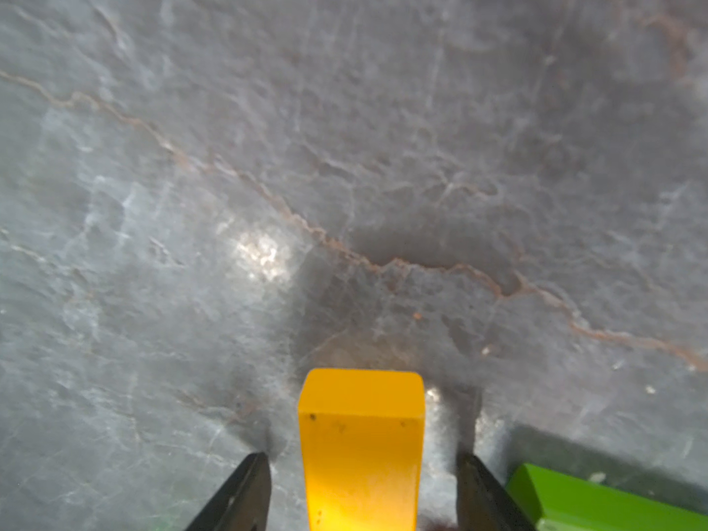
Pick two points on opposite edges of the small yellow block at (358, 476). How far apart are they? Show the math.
Physical span ≈ 2.8 cm
Edge pixels: (304, 473), (419, 480)
Span in pixels = √((419 - 304)² + (480 - 473)²) = 115 px
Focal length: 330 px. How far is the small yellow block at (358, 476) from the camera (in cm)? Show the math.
Distance from the camera = focal length · physical span / span in pixels = 330 · 2.8 / 115 = 8.0 cm
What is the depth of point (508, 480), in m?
0.10
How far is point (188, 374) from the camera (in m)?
0.09
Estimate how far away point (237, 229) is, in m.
0.07
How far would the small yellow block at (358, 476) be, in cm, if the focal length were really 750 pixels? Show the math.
Distance from the camera = focal length · physical span / span in pixels = 750 · 2.8 / 115 = 18.3 cm
